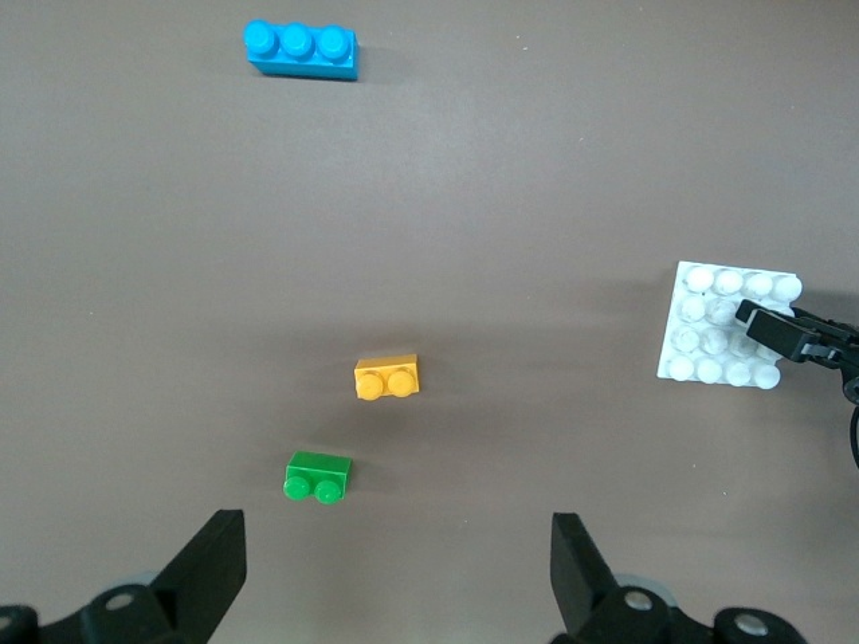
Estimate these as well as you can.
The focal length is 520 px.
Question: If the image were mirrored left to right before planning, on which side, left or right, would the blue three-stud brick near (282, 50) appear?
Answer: right

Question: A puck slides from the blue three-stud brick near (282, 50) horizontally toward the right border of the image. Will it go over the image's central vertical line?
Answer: yes

